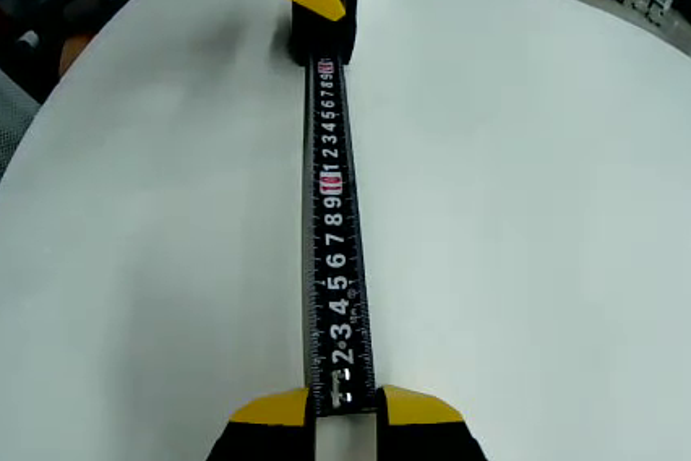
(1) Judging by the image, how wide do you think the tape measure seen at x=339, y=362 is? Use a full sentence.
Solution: The breadth of the tape measure seen at x=339, y=362 is about 0.9 inches.
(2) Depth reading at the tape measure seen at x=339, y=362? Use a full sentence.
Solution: The distance between the lens and the tape measure seen at x=339, y=362 is 4.5 inches.
